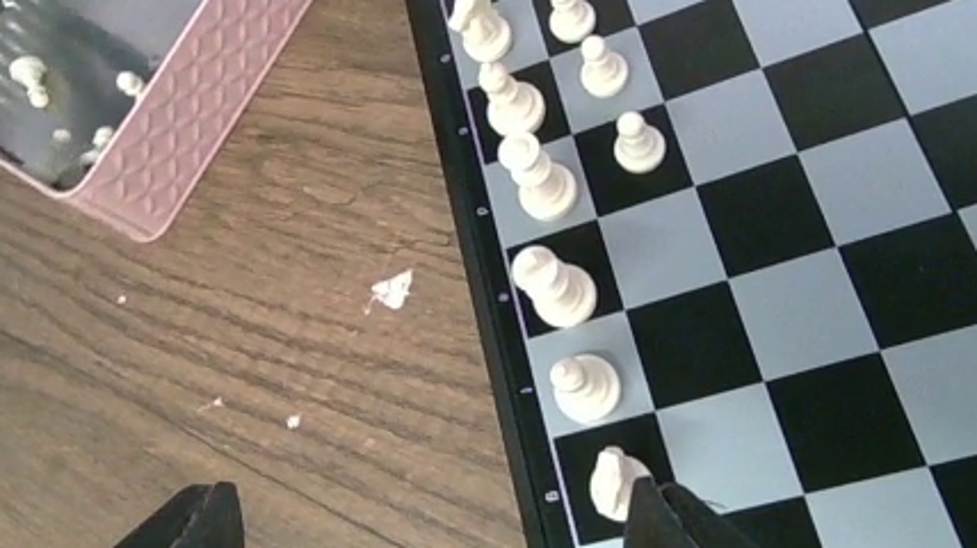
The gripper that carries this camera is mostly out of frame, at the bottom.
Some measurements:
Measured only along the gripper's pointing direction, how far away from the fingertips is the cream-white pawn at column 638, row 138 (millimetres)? 187 millimetres
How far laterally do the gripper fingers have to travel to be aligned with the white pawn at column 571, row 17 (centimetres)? 4.8 centimetres to the right
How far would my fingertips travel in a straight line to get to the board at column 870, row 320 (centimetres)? 19.6 centimetres
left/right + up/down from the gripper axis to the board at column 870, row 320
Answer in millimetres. 123 millimetres to the right; 59 millimetres down
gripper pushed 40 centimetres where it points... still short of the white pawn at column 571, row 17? no
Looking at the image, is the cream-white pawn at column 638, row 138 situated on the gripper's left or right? right
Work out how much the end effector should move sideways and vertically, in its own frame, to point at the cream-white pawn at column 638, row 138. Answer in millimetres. 63 millimetres to the right; 22 millimetres down
